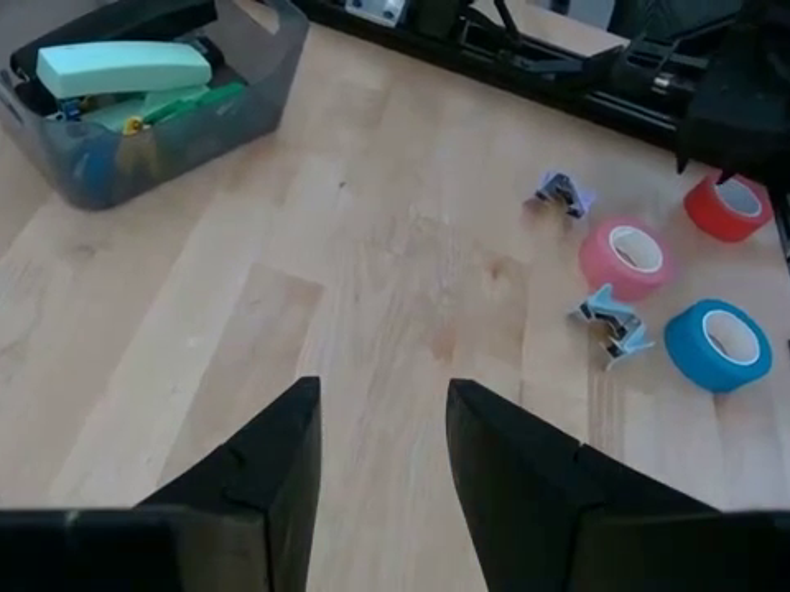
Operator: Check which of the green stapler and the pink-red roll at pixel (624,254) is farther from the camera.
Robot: The pink-red roll is more distant.
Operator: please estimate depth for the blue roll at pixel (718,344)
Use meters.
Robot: 0.365 m or so.
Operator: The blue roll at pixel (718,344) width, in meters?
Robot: That'd be about 0.065 m.
